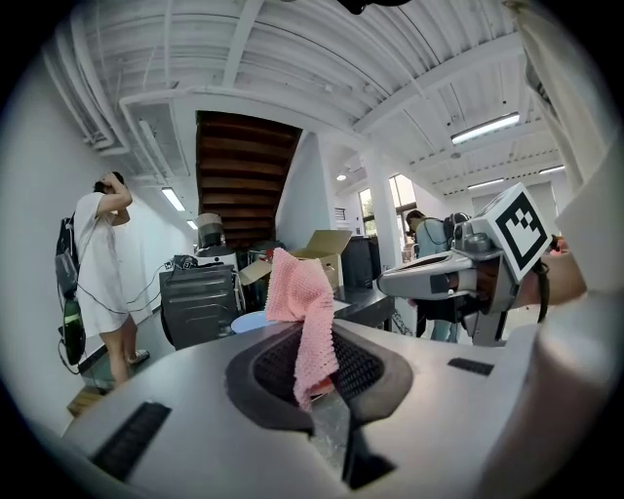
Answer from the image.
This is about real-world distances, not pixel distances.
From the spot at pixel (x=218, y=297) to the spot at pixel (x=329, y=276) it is 81 centimetres.
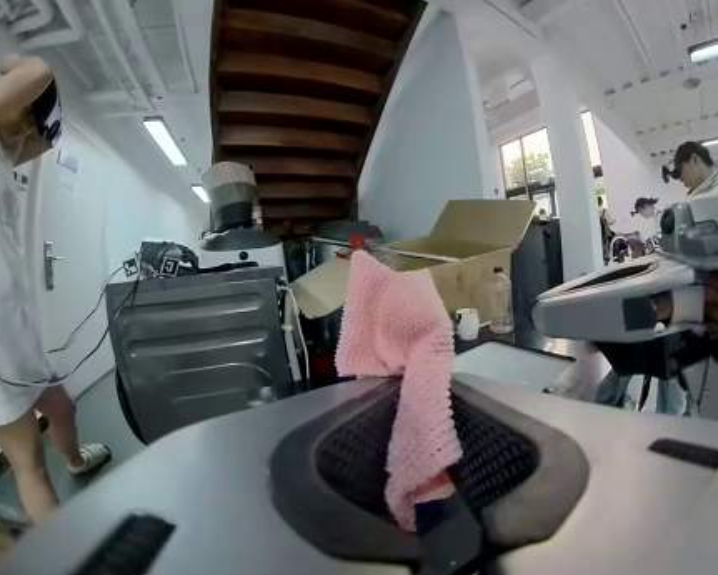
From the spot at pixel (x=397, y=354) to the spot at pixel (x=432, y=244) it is 124 centimetres.
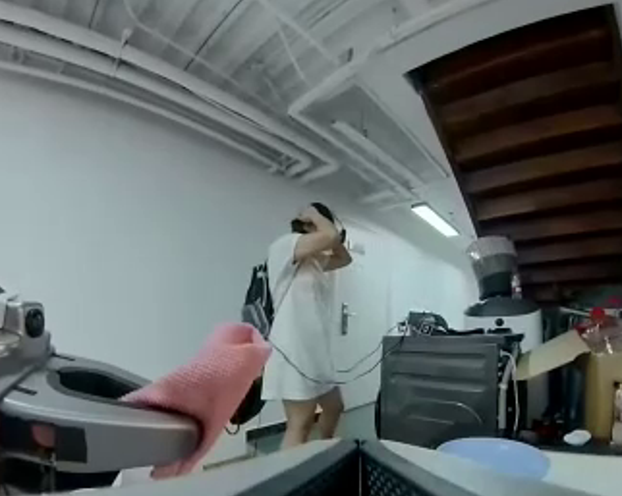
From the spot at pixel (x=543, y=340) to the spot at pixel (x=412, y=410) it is 113 centimetres.
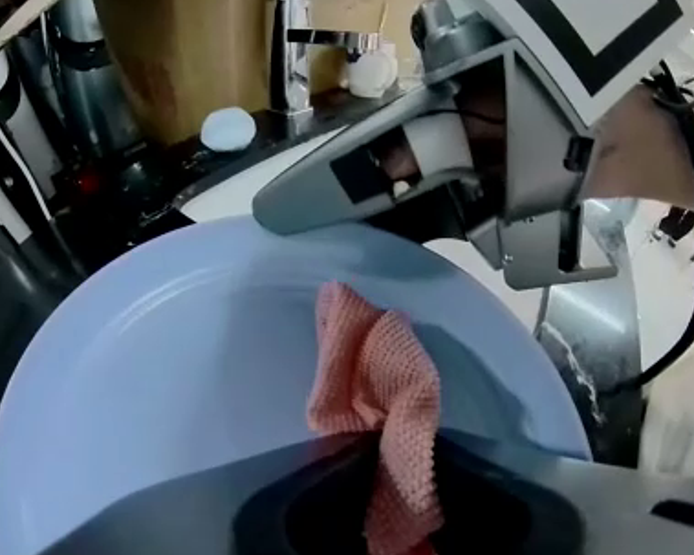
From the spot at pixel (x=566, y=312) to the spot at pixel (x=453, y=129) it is 15 centimetres.
